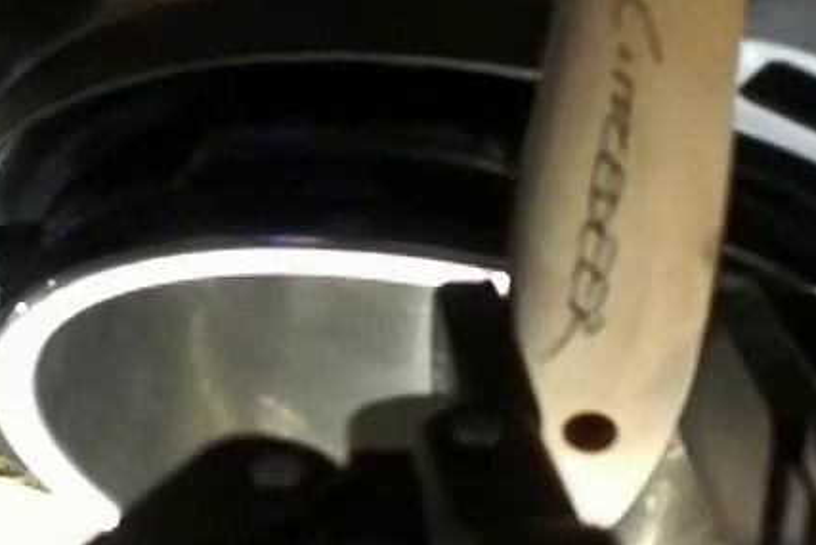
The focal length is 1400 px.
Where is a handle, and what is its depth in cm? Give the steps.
Location: (622, 190)
Edge pixels: (552, 22), (738, 43)
Size in pixels = sqrt((738 - 552)**2 + (43 - 22)**2) = 187 px
Actual size ~ 2.0 cm
Distance from the camera = focal length * actual size / size in pixels = 1400 * 2.0 / 187 = 15.0 cm
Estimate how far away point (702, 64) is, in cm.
14.6
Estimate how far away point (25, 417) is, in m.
0.30
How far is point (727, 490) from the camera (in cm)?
15.2
